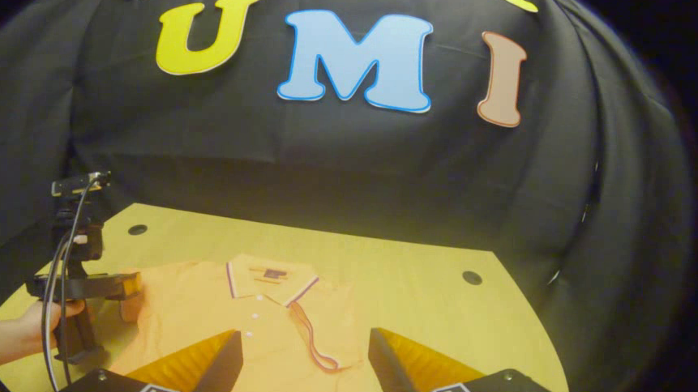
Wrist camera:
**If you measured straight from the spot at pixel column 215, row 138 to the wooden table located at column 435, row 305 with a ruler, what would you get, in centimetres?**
Approximately 66.0 centimetres.

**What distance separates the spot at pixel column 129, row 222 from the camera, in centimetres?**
Approximately 49.1 centimetres.

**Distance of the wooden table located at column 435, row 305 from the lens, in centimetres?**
Approximately 42.5 centimetres.

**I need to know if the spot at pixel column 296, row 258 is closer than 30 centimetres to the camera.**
Nope.

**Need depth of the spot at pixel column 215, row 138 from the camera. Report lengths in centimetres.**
Approximately 58.1 centimetres.

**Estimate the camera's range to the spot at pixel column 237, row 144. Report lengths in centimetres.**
Approximately 59.0 centimetres.

